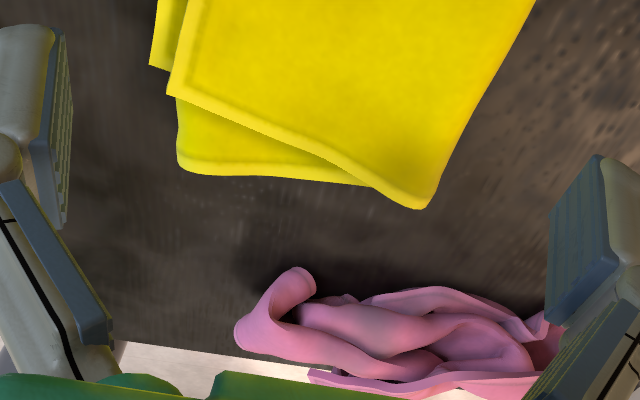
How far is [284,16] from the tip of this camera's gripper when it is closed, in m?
0.079

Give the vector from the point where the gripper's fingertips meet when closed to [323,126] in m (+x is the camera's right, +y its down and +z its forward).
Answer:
(-0.002, -0.014, 0.086)

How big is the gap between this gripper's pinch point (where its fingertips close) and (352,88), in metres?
0.081

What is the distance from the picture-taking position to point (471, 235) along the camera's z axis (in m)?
0.281

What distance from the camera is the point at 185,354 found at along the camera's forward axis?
1.751m

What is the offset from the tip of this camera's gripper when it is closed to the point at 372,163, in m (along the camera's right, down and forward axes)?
(0.019, 0.001, 0.090)

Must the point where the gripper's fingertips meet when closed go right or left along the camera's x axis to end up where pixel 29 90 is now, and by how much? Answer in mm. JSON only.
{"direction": "left", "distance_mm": 57}

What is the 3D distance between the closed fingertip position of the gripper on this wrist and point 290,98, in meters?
0.084

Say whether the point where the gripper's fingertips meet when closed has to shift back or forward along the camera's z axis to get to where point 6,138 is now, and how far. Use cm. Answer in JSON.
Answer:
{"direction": "back", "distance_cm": 4.5}

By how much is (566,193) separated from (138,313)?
298 mm

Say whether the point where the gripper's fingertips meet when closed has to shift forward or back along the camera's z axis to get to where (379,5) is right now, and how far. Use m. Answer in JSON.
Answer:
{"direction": "forward", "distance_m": 0.053}

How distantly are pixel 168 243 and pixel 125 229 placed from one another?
2.5cm

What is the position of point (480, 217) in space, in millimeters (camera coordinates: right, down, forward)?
(87, 9, 271)

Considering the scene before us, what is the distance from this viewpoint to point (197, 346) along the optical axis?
37.2 cm

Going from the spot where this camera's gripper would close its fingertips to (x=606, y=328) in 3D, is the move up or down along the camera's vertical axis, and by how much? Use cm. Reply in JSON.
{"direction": "down", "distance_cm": 3.8}

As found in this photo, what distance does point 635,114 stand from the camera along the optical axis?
0.225 metres

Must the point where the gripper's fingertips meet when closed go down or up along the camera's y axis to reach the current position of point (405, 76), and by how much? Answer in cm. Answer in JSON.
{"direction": "up", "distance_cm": 3.1}

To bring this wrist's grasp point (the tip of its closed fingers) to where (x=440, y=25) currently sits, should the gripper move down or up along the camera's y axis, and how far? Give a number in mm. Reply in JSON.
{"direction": "up", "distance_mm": 46}

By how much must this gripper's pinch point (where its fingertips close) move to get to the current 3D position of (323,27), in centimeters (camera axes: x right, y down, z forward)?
(-0.2, -4.7, 6.0)

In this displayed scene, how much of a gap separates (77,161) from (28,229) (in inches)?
8.18
